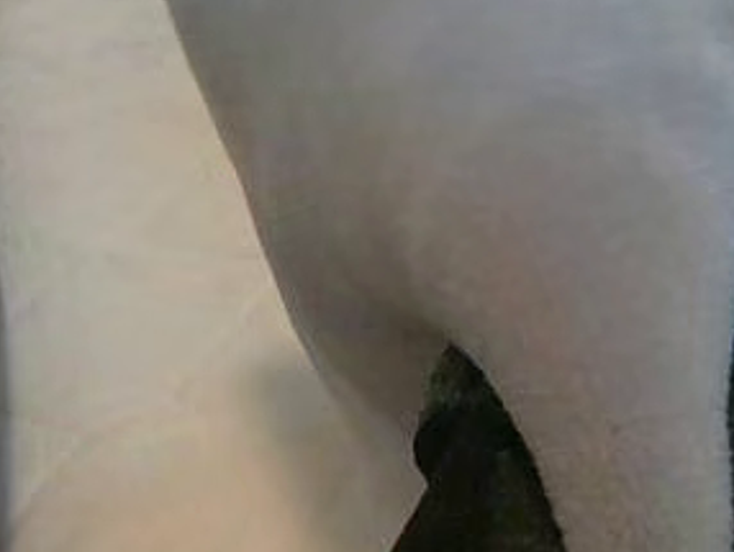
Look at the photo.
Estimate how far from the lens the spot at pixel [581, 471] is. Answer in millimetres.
64 millimetres
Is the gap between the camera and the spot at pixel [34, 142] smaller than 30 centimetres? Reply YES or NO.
NO
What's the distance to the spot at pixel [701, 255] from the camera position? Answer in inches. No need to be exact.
3 inches
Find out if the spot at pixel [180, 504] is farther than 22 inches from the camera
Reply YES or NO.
NO
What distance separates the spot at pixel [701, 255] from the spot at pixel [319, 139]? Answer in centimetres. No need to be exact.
6 centimetres
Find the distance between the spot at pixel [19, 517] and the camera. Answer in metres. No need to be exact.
0.37 metres
